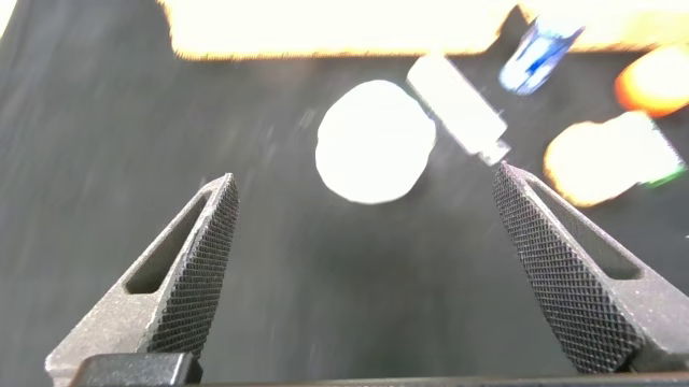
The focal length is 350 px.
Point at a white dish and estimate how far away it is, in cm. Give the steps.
Pixel: (375, 140)
Edge pixels: (339, 195), (407, 93)
Apparent span = √((407 - 339)² + (195 - 93)²) = 123 px
Actual span ≈ 11.8 cm
Depth = focal length · actual span / apparent span = 350 · 11.8 / 123 = 33.6 cm
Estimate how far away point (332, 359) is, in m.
0.251
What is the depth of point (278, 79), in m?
0.384
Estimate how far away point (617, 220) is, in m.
0.342
